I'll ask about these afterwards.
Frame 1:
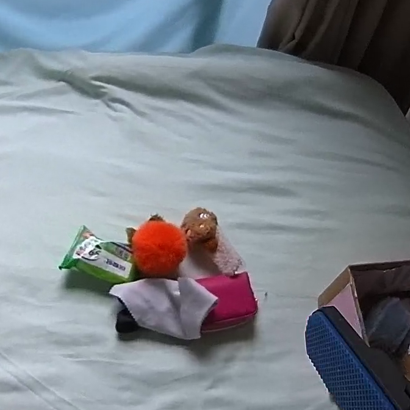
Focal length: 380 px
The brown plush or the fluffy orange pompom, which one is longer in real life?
The fluffy orange pompom
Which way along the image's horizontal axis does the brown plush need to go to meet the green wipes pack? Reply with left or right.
Left
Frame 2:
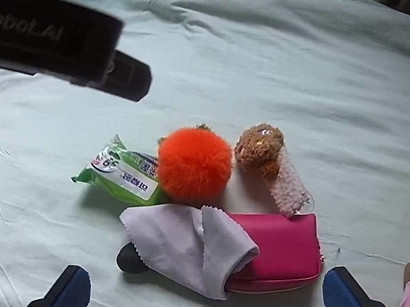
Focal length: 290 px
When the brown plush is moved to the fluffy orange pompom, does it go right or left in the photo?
Left
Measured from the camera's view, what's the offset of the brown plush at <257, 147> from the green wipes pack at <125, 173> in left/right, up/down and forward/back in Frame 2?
134mm right / 26mm up / 0mm back
